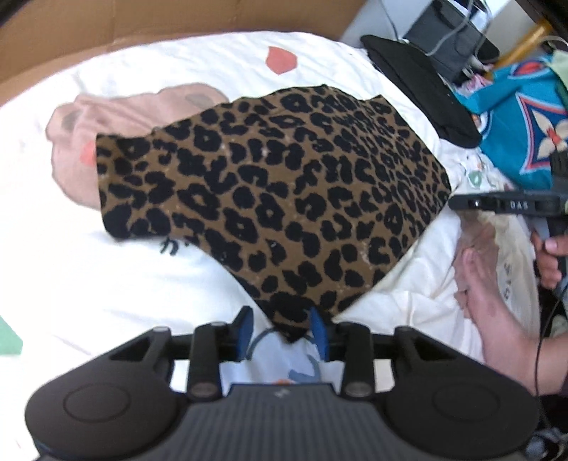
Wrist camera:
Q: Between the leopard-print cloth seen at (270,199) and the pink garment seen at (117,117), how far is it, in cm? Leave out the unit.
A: 17.3
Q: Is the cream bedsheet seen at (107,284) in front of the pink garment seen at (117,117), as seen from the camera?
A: yes
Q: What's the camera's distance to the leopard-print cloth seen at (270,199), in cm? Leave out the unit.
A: 18.7
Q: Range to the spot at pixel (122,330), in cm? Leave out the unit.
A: 14.6
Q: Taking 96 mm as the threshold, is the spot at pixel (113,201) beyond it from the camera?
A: yes
